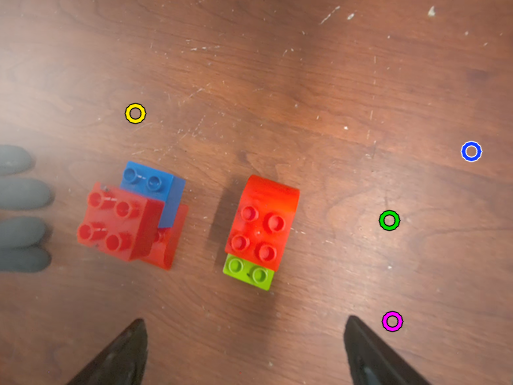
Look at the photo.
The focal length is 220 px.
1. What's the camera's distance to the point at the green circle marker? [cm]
Looks like 15.9 centimetres.
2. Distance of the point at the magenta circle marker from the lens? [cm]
Roughly 15.3 centimetres from the viewpoint.
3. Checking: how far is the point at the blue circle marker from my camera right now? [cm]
15.9 centimetres from the camera.
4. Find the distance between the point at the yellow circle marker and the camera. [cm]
18.2 centimetres or so.
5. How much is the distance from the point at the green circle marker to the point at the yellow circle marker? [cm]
Roughly 21.1 centimetres in a straight line.
